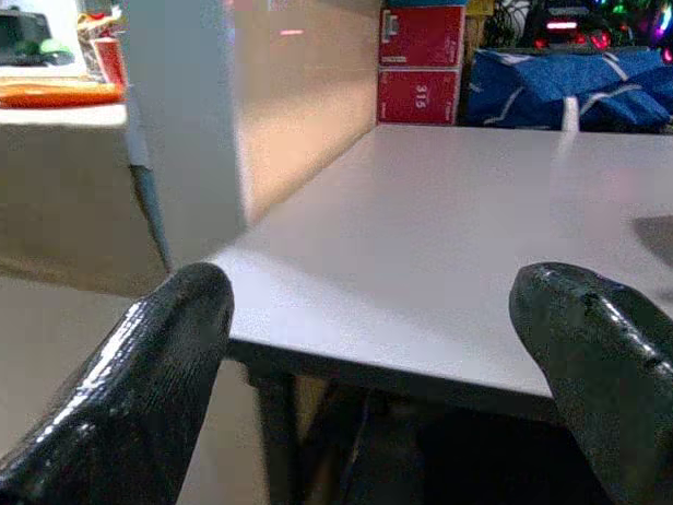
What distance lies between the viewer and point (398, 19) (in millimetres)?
805

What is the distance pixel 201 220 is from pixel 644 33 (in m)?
1.28

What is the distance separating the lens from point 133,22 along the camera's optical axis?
0.31m

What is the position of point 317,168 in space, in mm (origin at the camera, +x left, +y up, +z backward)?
(24, 107, -564)

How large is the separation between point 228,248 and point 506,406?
22.4cm

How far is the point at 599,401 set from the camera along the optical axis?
7.3cm

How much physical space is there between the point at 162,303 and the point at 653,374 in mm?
75

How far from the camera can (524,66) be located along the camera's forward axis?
2.527 ft

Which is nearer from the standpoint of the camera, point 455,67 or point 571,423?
point 571,423

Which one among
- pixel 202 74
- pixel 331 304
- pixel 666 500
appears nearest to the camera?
pixel 666 500

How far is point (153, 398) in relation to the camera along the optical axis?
6.3cm

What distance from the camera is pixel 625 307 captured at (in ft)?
0.23

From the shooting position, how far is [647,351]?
63mm

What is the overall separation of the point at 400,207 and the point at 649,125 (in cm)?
62.2

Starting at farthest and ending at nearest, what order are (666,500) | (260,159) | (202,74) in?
1. (260,159)
2. (202,74)
3. (666,500)

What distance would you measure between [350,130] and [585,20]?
2.892 feet

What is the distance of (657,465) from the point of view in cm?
6.2

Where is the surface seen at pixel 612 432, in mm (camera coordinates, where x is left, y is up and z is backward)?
(-45, -29, -71)

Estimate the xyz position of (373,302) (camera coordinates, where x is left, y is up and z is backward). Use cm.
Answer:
(-2.3, -3.0, -27.3)

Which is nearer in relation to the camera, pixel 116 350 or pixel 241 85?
pixel 116 350

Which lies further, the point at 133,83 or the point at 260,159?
the point at 260,159

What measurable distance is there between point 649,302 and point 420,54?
2.777 feet

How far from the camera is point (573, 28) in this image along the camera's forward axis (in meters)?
1.16
